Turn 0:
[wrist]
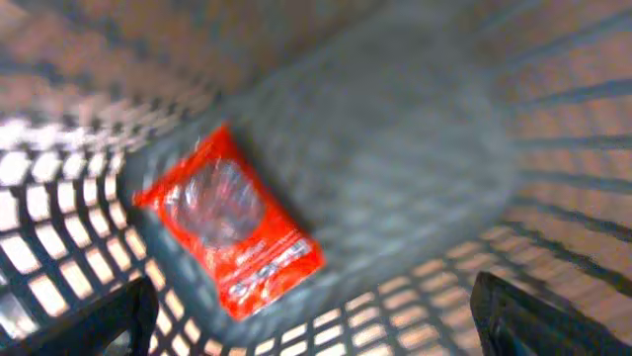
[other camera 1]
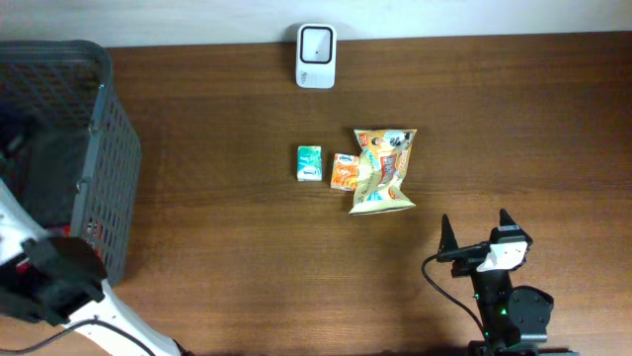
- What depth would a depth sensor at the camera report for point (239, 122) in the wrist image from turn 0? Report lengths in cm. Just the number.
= 30.3
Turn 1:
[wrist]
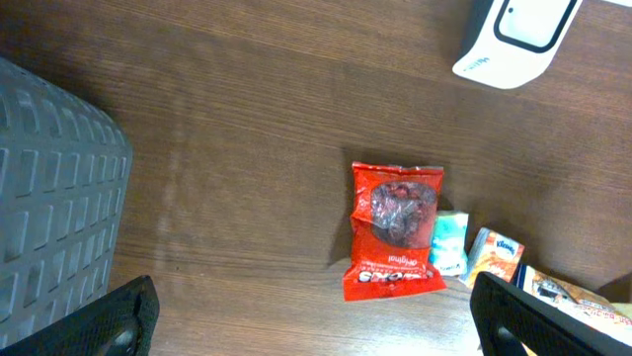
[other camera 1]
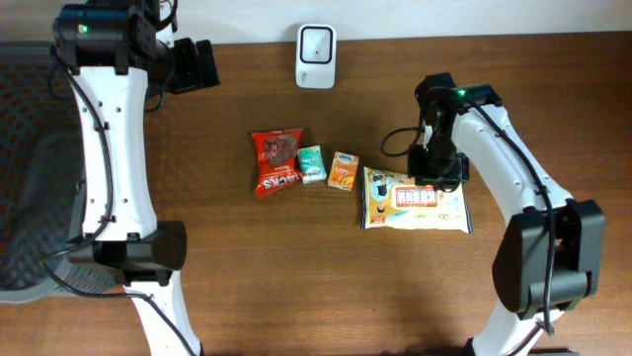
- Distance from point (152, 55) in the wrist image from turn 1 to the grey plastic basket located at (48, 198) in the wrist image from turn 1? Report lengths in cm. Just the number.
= 22.8
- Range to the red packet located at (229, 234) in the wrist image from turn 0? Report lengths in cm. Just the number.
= 30.6
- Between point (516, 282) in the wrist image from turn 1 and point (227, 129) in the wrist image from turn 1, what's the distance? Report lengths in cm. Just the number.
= 41.4
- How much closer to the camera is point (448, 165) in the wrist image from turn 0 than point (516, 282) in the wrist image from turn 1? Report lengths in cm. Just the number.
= 10.8
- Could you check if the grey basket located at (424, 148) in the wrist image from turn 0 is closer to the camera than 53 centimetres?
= Yes.
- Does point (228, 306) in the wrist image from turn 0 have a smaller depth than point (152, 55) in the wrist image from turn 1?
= Yes.
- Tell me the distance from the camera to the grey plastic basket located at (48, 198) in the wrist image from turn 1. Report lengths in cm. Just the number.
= 20.0
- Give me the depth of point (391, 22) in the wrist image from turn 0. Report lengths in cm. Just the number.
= 28.0
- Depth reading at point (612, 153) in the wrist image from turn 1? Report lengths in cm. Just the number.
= 42.7
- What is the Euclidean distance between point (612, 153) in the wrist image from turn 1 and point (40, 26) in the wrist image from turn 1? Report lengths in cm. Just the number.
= 72.2
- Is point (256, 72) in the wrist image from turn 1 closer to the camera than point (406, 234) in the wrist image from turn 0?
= No.
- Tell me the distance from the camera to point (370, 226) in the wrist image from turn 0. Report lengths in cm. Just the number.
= 31.7
